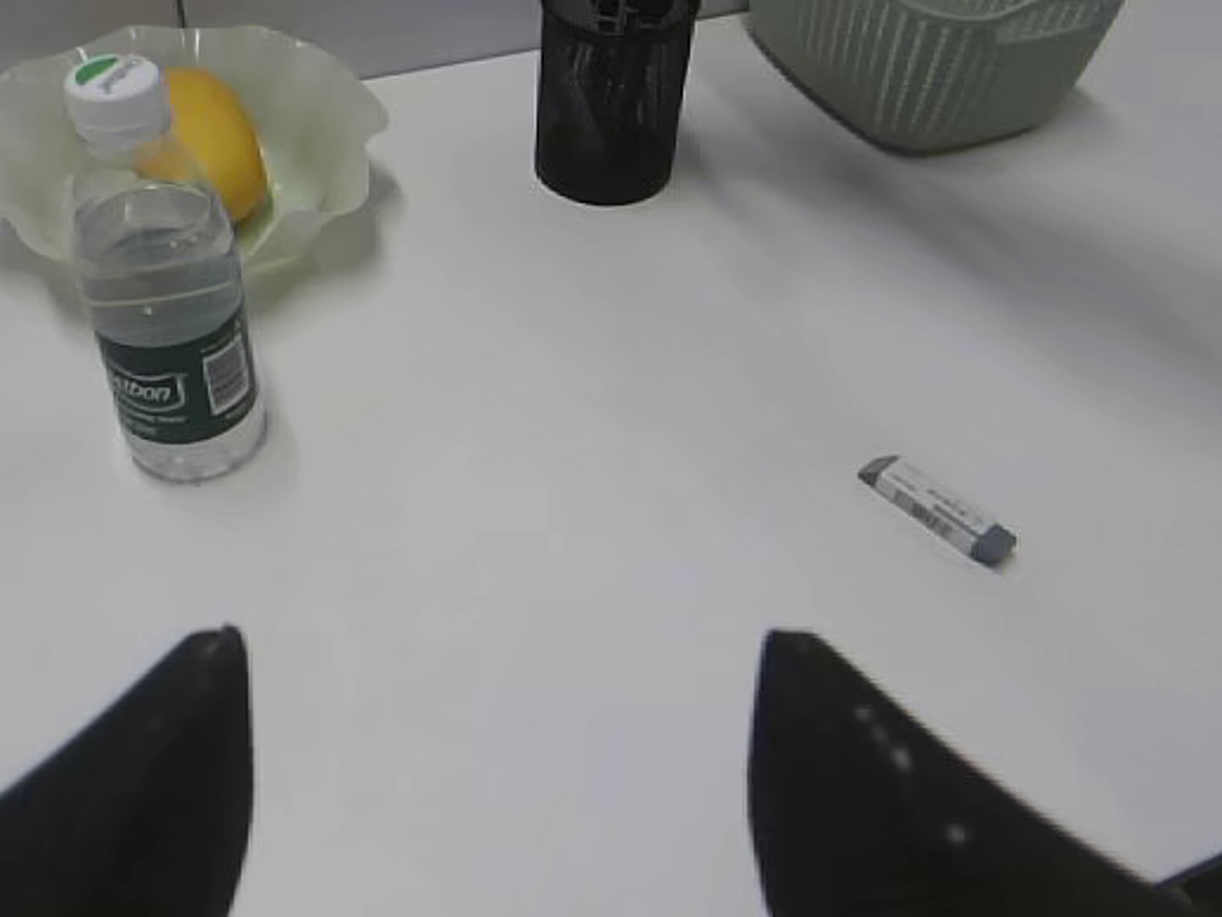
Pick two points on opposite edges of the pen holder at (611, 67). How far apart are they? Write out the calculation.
True size ≈ 9.8 cm
Edge pixels: (586, 201), (618, 10)
Size in the image = sqrt((618 - 586)^2 + (201 - 10)^2) = 194 px
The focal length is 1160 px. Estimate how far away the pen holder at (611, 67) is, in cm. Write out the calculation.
Depth = focal length * true size / size in the image = 1160 * 9.8 / 194 = 58.6 cm
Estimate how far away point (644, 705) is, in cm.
41.3
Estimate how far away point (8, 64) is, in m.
0.64
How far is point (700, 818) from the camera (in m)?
0.38
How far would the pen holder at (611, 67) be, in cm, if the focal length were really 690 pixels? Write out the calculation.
Depth = focal length * true size / size in the image = 690 * 9.8 / 194 = 34.9 cm
